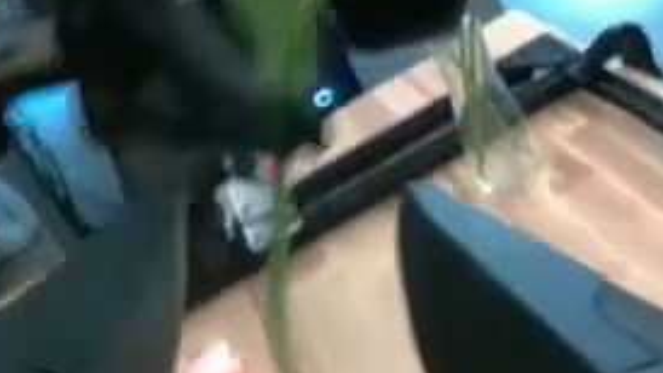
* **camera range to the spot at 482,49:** 0.62 m
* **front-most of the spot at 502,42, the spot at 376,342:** The spot at 376,342
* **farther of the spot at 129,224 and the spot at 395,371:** The spot at 395,371
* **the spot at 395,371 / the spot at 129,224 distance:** 0.51 m
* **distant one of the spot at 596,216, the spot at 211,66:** The spot at 596,216
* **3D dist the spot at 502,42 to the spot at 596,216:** 0.28 m
